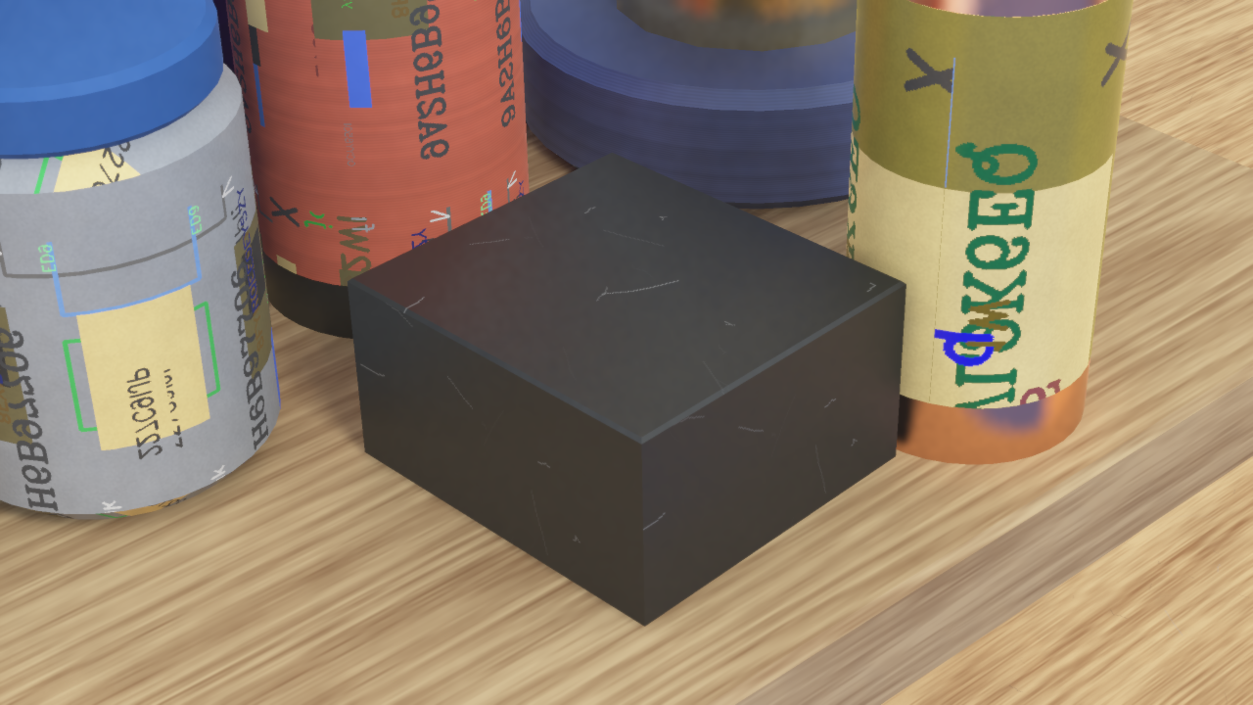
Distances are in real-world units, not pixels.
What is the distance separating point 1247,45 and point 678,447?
6.489 ft

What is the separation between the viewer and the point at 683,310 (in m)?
0.441

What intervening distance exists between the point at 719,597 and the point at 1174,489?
128mm

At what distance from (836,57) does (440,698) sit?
23.2cm

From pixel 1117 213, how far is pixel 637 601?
208mm

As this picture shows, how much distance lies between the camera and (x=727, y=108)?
1.810 ft

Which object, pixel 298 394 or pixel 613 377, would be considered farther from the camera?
pixel 298 394

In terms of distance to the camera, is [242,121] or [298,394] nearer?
[242,121]

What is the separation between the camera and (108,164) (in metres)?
0.415

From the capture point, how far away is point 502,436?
1.430 feet

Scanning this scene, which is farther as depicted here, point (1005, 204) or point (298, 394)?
point (298, 394)

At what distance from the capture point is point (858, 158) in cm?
45.4

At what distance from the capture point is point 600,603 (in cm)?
43.4

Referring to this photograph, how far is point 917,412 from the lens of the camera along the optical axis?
469mm

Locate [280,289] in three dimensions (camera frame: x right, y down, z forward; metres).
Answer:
(-0.085, -0.015, 0.526)

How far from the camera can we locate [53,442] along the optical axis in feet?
1.453

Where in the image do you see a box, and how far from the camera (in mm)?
[628,378], 420 mm

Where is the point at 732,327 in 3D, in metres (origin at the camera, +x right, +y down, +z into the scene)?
(0.022, -0.005, 0.435)
